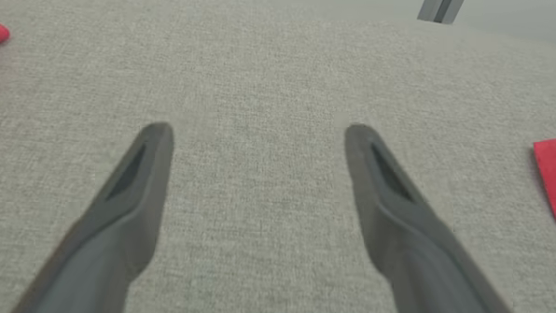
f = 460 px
The z-distance from the camera to the point at <296, 173> is two hundred twenty-two millimetres.
The z-distance from the camera to the point at <180, 228> is one hundred ninety millimetres.
The z-distance from the camera to the point at <323, 248> is one hundred ninety-five millimetres.
